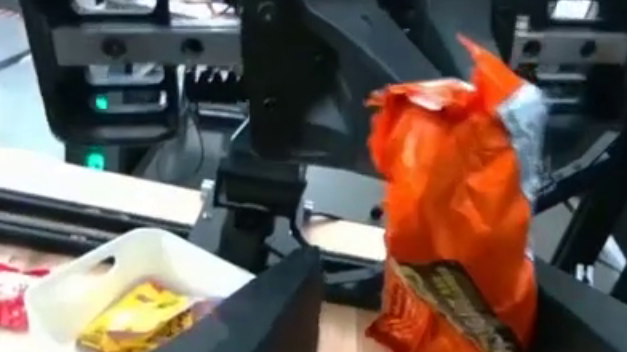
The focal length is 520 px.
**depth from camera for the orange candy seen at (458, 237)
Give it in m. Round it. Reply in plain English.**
The image puts the orange candy seen at (458, 237) at a depth of 0.07 m.

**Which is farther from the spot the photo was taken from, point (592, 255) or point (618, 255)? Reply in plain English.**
Of point (592, 255) and point (618, 255), the more remote from the camera is point (618, 255).

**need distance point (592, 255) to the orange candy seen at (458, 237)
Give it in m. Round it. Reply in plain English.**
The distance separating point (592, 255) and the orange candy seen at (458, 237) is roughly 0.56 m.

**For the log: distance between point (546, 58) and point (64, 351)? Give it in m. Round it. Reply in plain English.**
The straight-line distance between point (546, 58) and point (64, 351) is 0.38 m.

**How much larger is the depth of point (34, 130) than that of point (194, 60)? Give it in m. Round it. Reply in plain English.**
Along the optical axis, point (34, 130) is offset behind point (194, 60) by 2.55 m.

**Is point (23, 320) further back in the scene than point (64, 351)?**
yes

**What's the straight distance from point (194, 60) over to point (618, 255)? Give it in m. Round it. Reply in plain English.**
A string stretched from point (194, 60) to point (618, 255) would measure 2.72 m.

